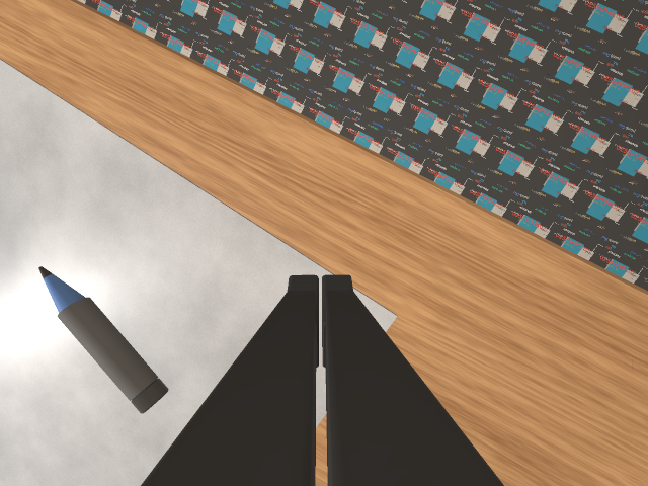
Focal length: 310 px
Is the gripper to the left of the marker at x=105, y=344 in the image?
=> no
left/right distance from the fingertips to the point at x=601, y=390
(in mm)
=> right: 145 mm
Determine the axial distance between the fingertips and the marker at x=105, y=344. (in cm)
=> 4.7 cm
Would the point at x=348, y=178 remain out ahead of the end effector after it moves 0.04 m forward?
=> yes
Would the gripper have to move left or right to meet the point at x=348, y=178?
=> right
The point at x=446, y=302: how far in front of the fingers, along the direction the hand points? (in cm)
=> 4.3 cm
